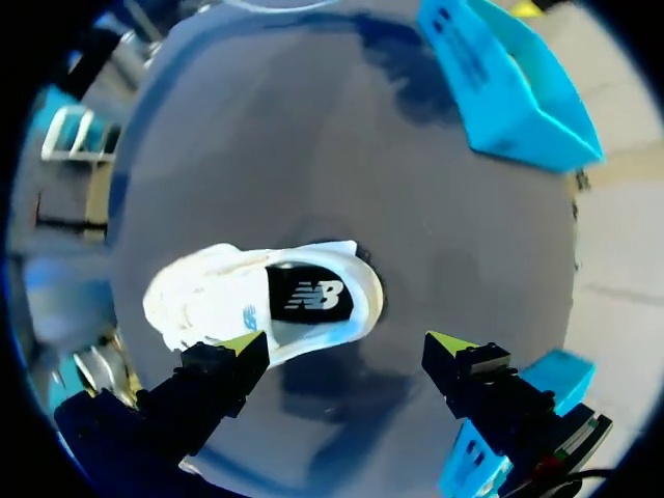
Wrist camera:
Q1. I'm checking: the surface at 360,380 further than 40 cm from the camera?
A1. no

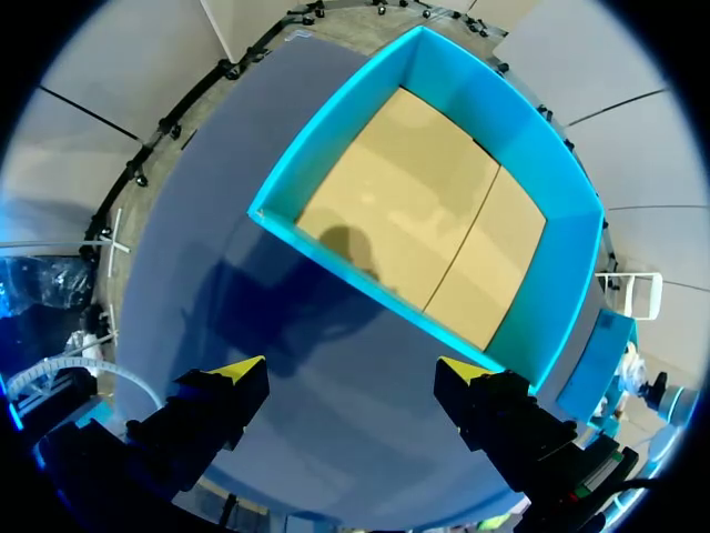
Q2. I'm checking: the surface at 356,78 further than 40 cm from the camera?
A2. no

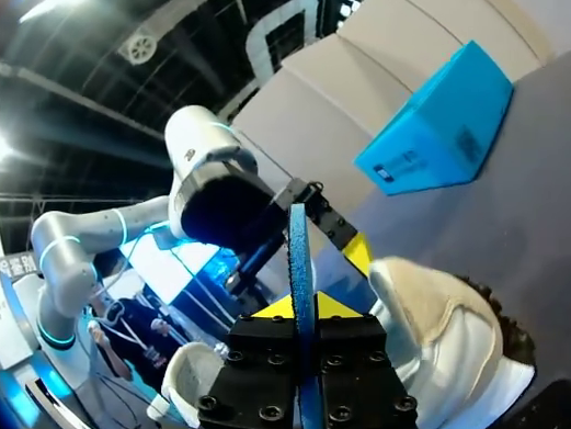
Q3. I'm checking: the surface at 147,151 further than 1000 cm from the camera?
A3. no

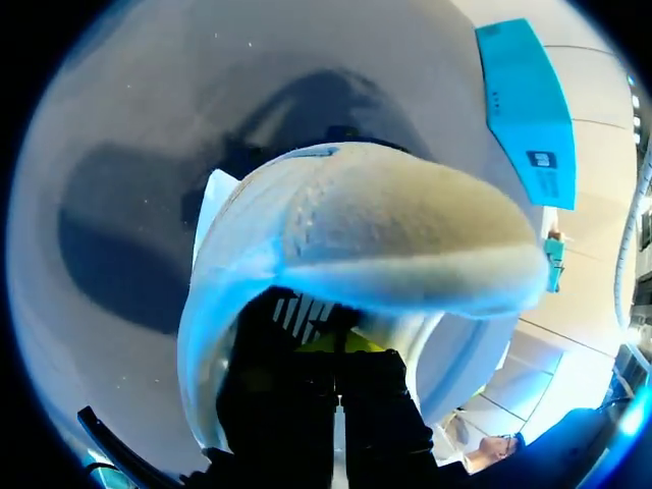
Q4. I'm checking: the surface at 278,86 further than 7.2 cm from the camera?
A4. yes

